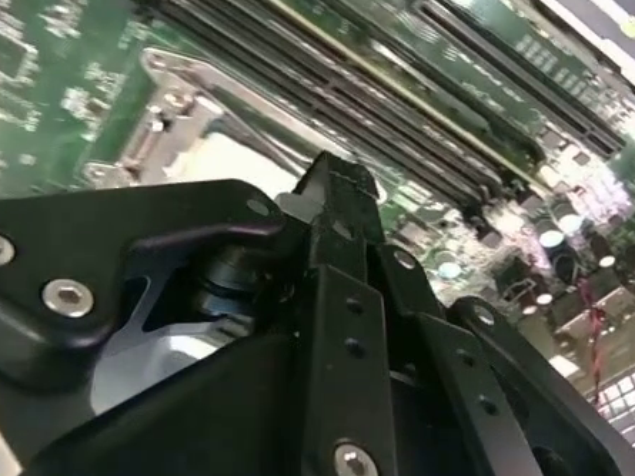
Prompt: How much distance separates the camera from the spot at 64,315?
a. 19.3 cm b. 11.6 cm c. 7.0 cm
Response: c

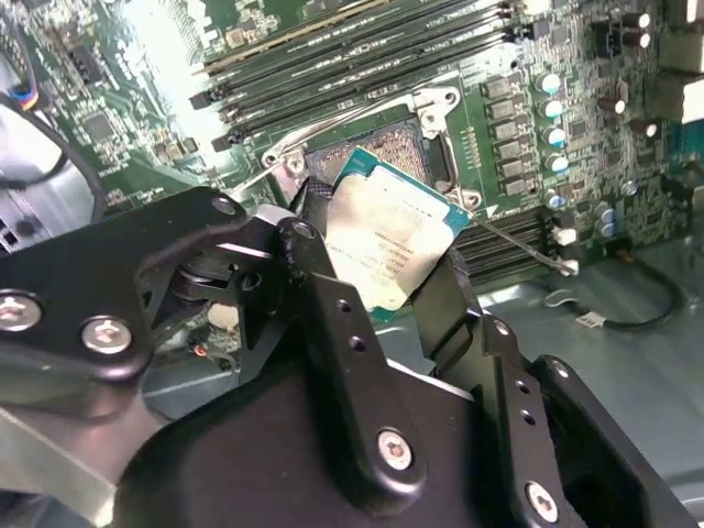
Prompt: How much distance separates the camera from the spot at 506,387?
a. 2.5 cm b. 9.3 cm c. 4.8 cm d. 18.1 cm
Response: b

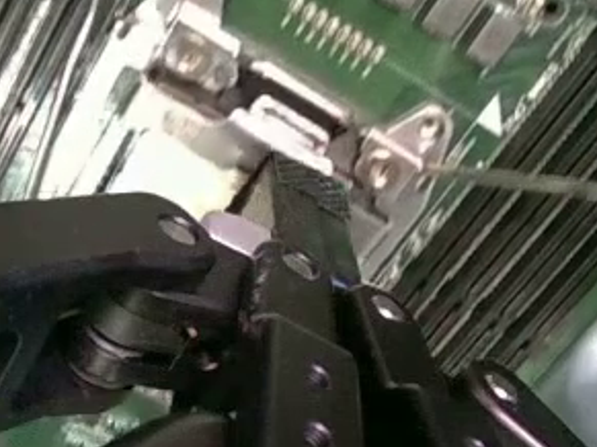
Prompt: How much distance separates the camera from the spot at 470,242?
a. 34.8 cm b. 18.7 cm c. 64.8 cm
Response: b

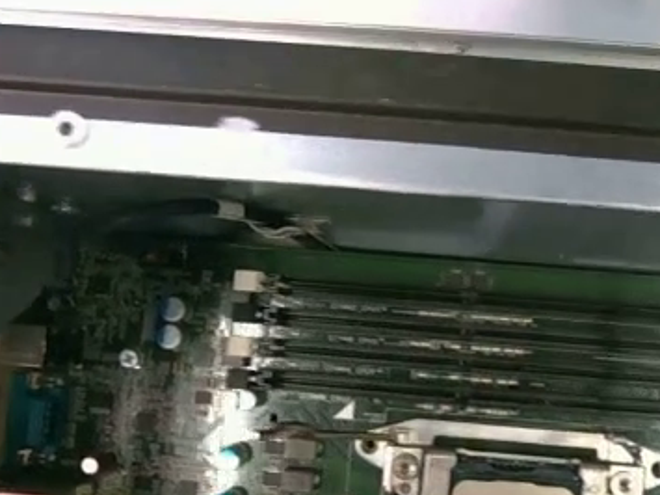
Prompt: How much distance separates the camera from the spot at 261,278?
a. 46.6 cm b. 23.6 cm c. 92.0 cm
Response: b

